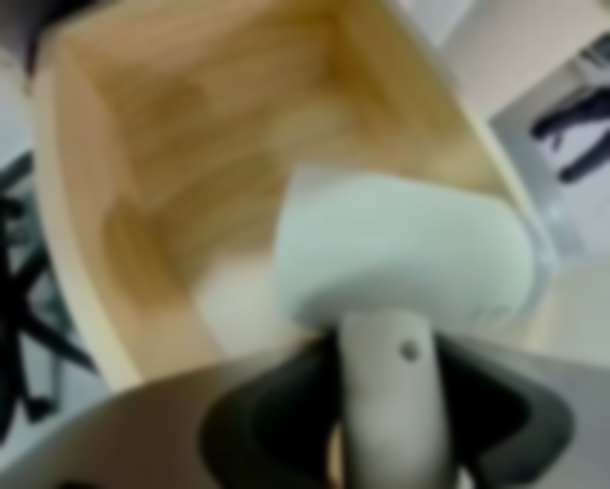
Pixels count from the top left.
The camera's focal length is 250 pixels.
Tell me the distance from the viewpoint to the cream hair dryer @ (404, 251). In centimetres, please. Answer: 7.2 centimeters
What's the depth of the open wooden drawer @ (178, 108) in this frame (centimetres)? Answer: 20.6 centimeters
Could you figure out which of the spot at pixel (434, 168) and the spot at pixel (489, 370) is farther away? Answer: The spot at pixel (434, 168)
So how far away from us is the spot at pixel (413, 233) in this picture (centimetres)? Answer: 7.1 centimeters
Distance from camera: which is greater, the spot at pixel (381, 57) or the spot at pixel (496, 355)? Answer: The spot at pixel (381, 57)
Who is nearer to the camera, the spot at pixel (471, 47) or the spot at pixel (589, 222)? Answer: The spot at pixel (471, 47)
